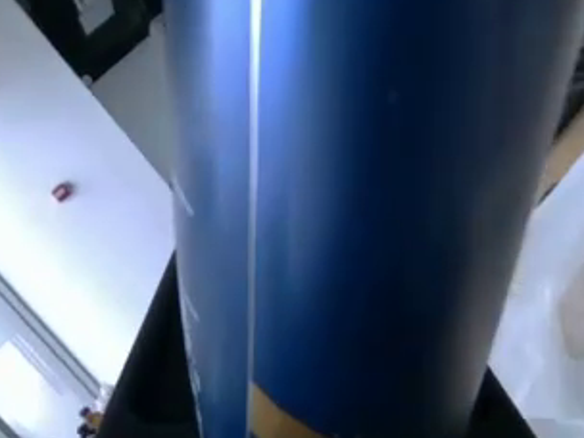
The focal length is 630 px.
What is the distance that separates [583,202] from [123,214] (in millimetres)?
3799

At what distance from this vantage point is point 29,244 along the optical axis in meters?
3.96

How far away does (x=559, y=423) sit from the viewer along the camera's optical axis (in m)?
0.38

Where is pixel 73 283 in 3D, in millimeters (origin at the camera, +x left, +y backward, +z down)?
(1427, -3990, 423)

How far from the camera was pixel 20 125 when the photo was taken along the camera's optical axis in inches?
155.46

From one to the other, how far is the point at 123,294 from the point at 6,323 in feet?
2.52

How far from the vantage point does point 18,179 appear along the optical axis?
3.94 meters

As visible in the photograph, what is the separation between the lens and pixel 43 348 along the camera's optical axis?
3912mm

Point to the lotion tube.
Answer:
[371,181]

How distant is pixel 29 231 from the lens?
3955 mm

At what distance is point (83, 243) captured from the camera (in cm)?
400.3

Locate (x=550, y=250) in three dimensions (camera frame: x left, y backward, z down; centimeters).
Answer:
(-19.0, -48.0, 2.4)

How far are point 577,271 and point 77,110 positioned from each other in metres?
3.94

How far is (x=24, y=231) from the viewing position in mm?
3951
